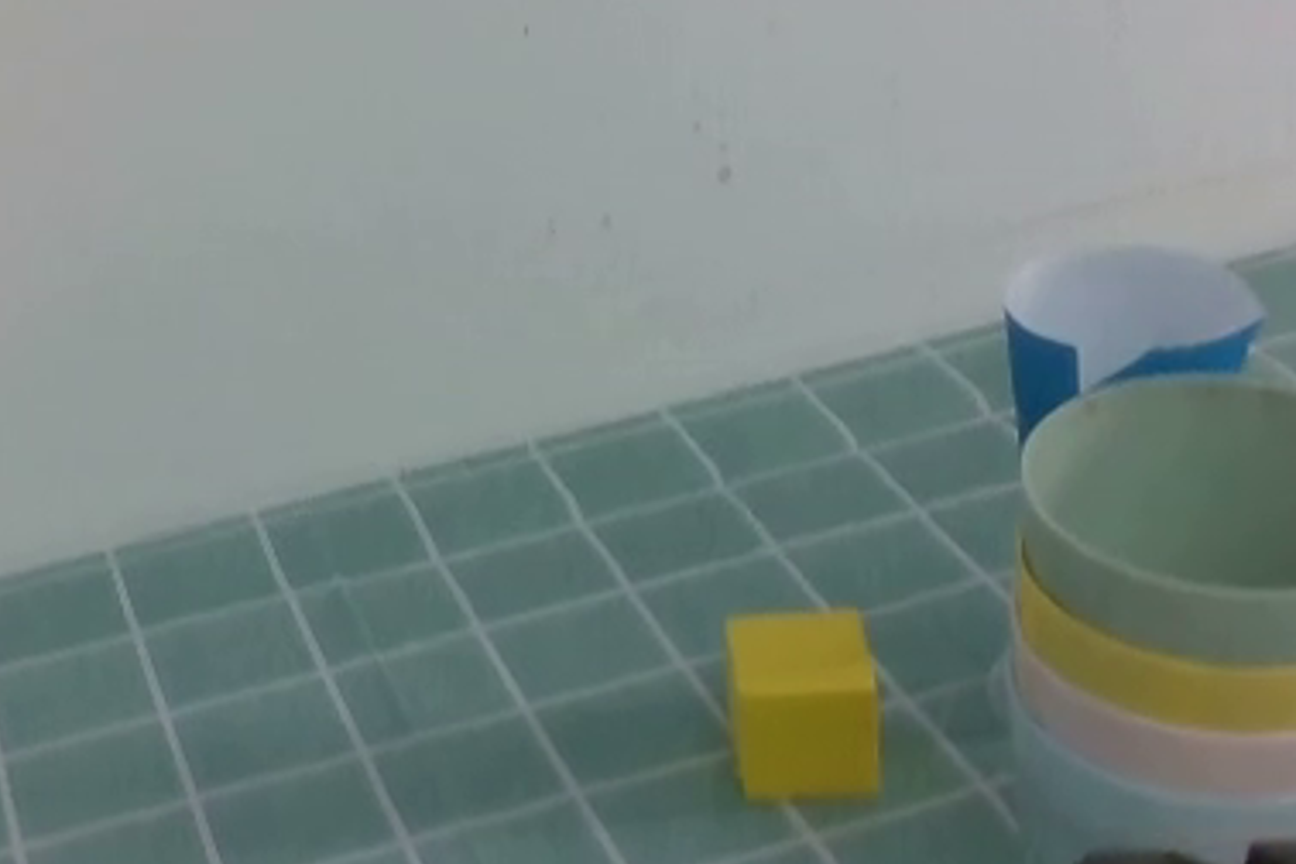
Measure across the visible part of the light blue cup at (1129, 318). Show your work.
Real span ≈ 5.9 cm
Edges: (1008, 358), (1243, 282)
Span in pixels = √((1243 - 1008)² + (358 - 282)²) = 247 px
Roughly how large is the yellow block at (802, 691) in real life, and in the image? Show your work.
Real span ≈ 4.9 cm
Edges: (799, 613), (808, 798)
Span in pixels = √((808 - 799)² + (798 - 613)²) = 185 px
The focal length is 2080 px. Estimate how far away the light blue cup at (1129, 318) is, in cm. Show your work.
Distance = focal length × real span / span in pixels = 2080 × 5.9 / 247 = 49.7 cm
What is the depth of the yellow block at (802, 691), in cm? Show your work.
Distance = focal length × real span / span in pixels = 2080 × 4.9 / 185 = 55.1 cm
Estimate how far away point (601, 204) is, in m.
0.691
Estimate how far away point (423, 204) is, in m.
0.670
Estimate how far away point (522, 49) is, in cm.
65.5
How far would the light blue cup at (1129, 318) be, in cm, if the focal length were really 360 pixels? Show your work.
Distance = focal length × real span / span in pixels = 360 × 5.9 / 247 = 8.6 cm
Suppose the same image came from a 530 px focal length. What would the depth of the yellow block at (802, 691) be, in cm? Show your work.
Distance = focal length × real span / span in pixels = 530 × 4.9 / 185 = 14.0 cm
